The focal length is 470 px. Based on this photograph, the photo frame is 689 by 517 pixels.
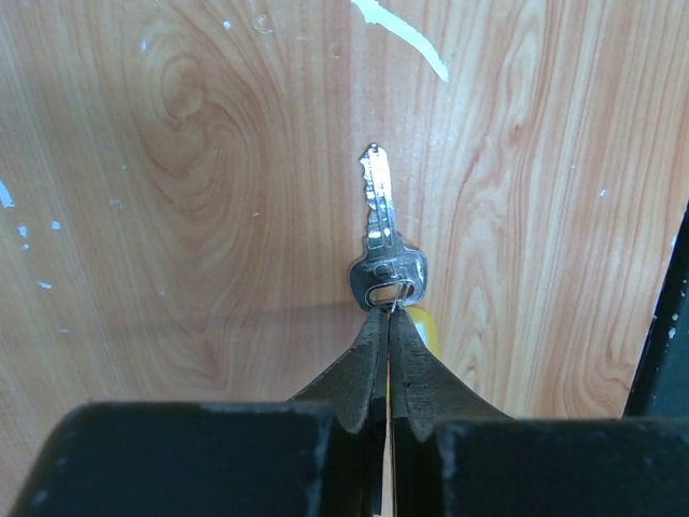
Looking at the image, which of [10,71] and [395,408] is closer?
[395,408]

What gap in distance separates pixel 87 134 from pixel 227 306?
0.190ft

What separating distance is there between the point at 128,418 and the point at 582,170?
0.491ft

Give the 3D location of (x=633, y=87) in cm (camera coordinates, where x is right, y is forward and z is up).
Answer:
(9.0, 13.6, 5.3)

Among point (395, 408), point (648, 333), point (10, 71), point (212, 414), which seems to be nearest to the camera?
point (212, 414)

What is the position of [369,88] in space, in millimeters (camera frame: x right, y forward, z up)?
(7, 125, 45)

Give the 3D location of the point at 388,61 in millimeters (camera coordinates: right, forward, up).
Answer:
(12, 122, 52)

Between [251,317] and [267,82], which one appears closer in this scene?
[267,82]

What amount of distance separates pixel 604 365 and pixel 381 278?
113 millimetres

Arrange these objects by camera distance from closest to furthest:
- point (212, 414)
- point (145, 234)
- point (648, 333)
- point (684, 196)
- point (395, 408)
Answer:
point (212, 414), point (395, 408), point (145, 234), point (684, 196), point (648, 333)

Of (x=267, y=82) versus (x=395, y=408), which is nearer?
(x=395, y=408)

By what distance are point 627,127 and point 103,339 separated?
17.4 centimetres

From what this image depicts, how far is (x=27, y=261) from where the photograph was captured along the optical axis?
0.130m

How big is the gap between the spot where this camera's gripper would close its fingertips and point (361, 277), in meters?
0.016

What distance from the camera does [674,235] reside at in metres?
0.163

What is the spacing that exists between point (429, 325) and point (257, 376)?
60 mm

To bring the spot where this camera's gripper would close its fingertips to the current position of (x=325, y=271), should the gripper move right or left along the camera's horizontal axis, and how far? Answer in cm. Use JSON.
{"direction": "left", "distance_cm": 2.0}

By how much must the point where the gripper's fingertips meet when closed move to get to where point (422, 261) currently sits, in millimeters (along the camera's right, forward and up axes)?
(11, 0, 18)

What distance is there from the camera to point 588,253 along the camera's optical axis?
160mm

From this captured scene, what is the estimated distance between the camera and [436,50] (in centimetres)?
12.3

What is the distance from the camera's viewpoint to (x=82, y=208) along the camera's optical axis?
0.126 metres

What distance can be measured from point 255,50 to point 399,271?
0.074 meters

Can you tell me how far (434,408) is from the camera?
2.92 inches

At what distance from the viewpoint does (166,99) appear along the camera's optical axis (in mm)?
118

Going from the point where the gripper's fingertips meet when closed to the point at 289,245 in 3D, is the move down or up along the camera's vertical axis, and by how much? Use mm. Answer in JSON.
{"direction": "up", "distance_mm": 23}

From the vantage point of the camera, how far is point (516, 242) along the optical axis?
6.01 inches

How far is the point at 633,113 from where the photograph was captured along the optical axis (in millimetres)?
140
